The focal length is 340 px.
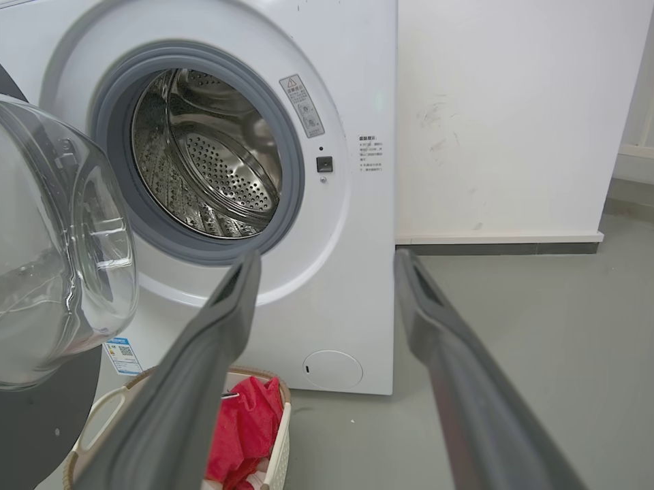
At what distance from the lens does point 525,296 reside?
3.044 ft

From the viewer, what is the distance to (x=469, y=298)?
0.94m

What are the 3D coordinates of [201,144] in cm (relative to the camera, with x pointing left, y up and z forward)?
(33.2, 26.5, 87.7)

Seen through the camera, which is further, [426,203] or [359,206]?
[426,203]

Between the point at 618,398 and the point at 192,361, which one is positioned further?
the point at 618,398

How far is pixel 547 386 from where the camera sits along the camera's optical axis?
2.202ft

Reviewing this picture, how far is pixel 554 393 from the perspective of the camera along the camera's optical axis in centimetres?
65.7

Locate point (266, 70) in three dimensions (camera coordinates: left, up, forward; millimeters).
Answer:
(78, 224, 426)

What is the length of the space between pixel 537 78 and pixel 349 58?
74.5 centimetres

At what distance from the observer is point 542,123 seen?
922mm

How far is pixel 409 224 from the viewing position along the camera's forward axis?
1126 mm

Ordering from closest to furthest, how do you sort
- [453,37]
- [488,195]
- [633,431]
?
[633,431], [453,37], [488,195]

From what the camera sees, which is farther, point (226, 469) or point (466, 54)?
point (466, 54)

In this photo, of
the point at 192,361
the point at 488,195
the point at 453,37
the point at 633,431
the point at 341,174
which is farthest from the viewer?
the point at 488,195

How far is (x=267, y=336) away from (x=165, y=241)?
24.8 cm

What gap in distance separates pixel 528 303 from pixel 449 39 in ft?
2.38

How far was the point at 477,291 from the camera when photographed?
969mm

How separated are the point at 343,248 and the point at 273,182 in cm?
44.0

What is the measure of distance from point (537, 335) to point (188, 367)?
913 mm

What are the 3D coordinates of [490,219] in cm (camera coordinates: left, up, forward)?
(-52.1, 8.2, 107.8)

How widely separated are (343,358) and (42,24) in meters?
0.68

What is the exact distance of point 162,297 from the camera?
0.61m

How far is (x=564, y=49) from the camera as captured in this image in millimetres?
830
